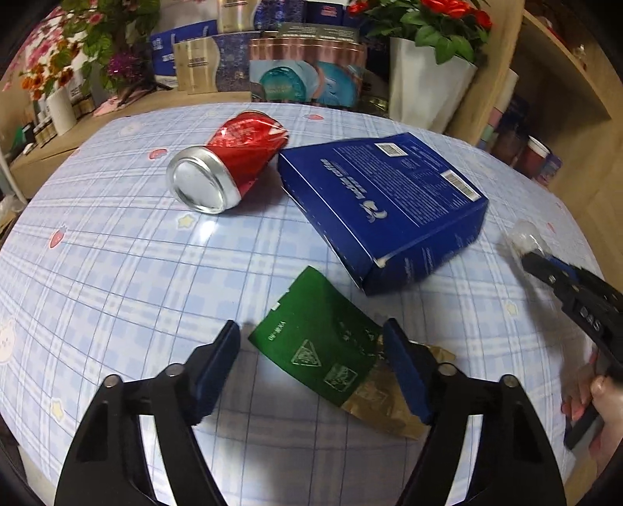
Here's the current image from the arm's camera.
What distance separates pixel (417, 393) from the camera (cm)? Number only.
6.6
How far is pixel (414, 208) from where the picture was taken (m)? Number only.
0.145
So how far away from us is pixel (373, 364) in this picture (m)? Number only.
0.109
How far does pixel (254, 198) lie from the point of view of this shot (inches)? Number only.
7.6
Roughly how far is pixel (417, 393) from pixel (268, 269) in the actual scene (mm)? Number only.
116
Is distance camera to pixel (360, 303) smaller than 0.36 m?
yes
